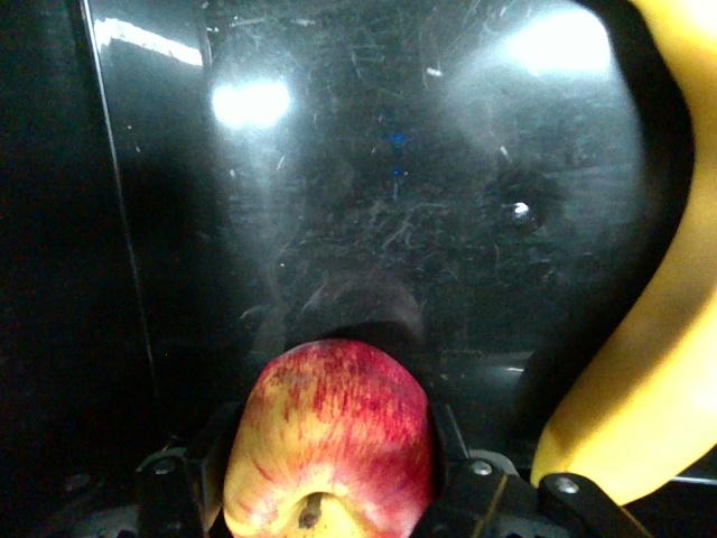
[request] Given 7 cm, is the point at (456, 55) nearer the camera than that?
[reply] no
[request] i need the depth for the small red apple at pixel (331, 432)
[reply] 11.7 cm
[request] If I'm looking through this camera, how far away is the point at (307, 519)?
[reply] 12.0 cm
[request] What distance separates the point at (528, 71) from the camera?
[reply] 13.5 cm
